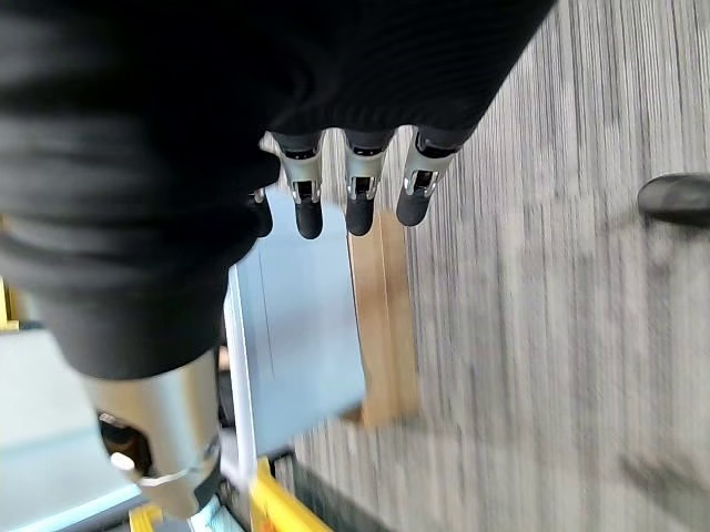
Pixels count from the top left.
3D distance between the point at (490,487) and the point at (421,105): 32 in
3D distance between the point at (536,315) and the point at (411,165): 22 in
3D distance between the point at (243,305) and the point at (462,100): 20 in
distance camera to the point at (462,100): 3 in
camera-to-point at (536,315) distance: 23 in
